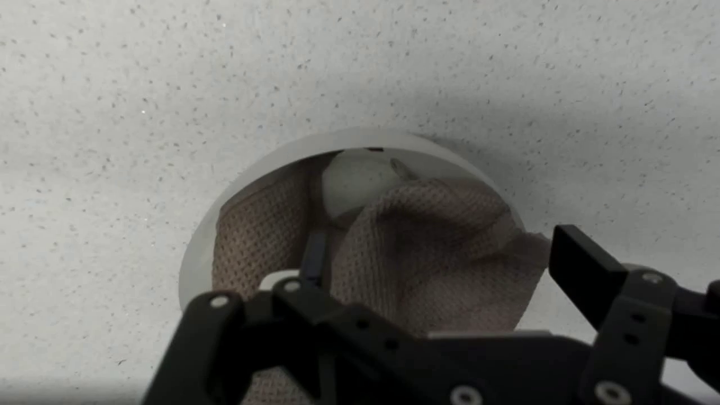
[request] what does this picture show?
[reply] a black robot gripper is over a round white container with a brown woven cloth bunched up in it, on a pale speckled surface.
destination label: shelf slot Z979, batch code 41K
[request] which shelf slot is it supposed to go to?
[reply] it goes to shelf slot Z979.
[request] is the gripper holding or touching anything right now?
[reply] its fingers are right by the brown cloth, but it's not clear if they've got hold of it.
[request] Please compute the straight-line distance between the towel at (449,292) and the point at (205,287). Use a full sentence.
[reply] From the towel at (449,292) to the point at (205,287) it is 0.145 m.
